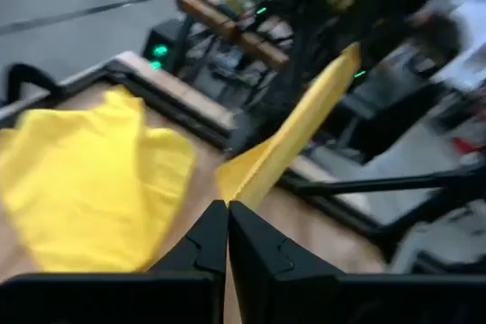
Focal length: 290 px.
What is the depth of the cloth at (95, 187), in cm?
46.4
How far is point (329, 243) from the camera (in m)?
0.59
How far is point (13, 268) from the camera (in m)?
0.31
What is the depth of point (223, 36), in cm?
155.9
